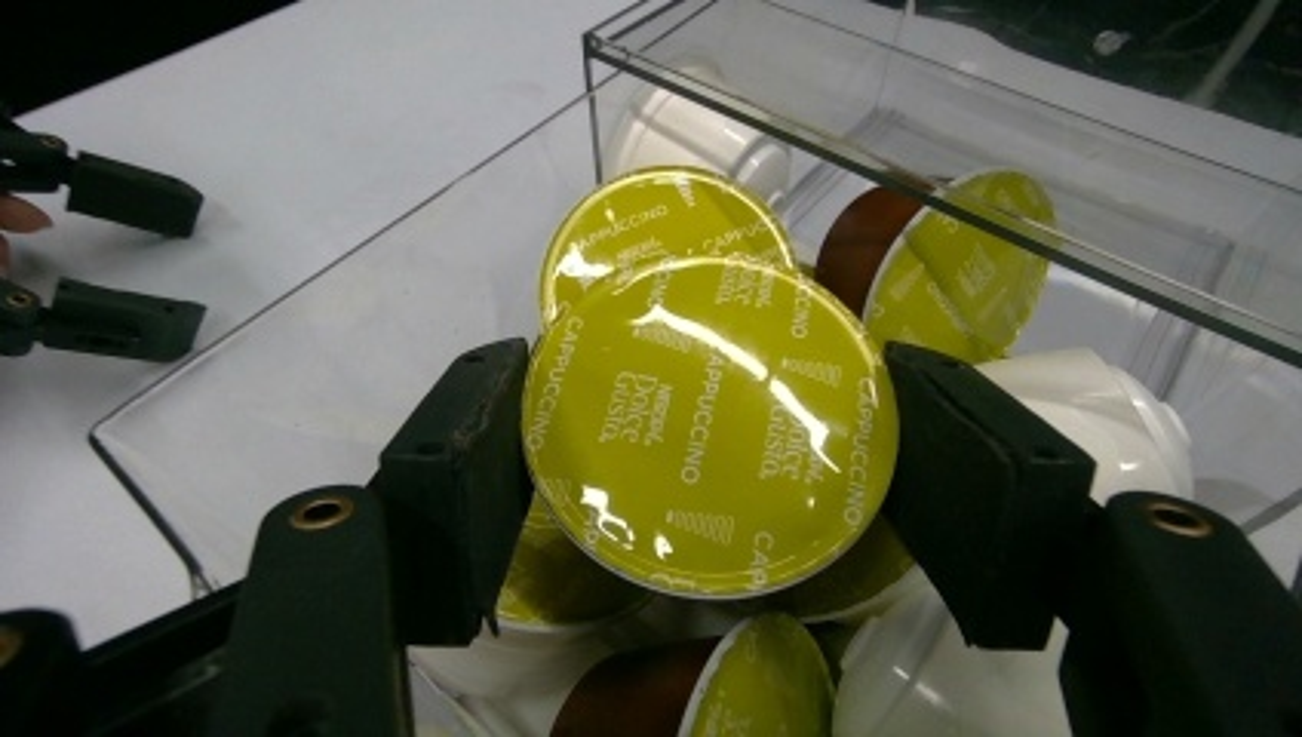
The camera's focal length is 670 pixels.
If the yellow-green foil lid seen at <698, 416> were picked up and set down at the box seen at <925, 127>, which way would it have moved across the image: left or right? Format: JSON -> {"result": "right"}
Is the yellow-green foil lid seen at <698, 416> too wide for a 9 cm grip? Format: JSON -> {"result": false}
Direction in the image for moving the yellow-green foil lid seen at <698, 416> to the box seen at <925, 127>? Answer up or down. Format: JSON -> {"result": "up"}
would the yellow-green foil lid seen at <698, 416> travel farther from the camera or closer to it on its way to the box seen at <925, 127>? Format: JSON -> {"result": "farther"}
